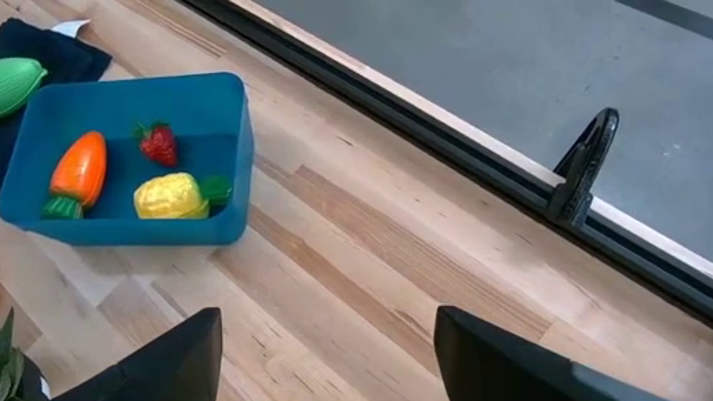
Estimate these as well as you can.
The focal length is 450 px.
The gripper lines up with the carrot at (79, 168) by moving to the left.
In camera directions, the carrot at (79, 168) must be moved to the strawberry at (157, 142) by 6.5 cm to the right, 2.3 cm up and 0.4 cm forward.
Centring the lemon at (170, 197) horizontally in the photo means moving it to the right.
